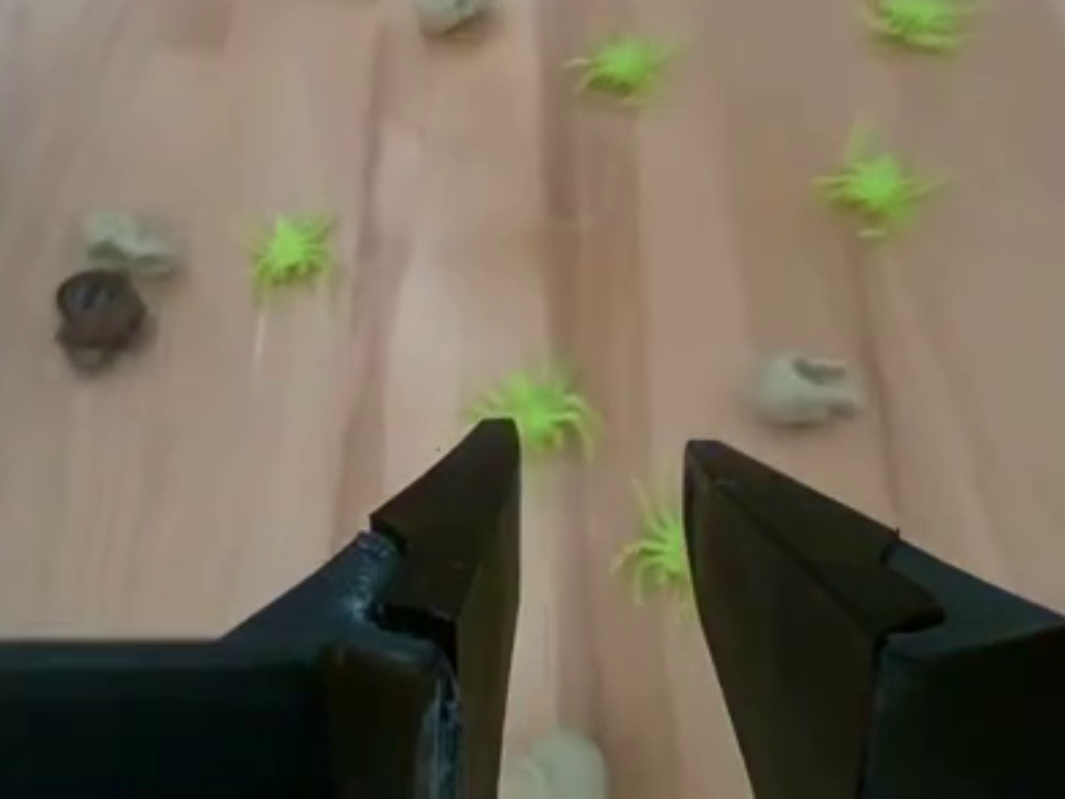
If the green spider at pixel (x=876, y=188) drifted to the left in the image, would it gain clearance from the dark brown trinket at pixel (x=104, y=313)?
=> no
A tight bounding box around the dark brown trinket must grow to also include the green spider. Which side edge has to be pushed outward, the right or left one?
=> right
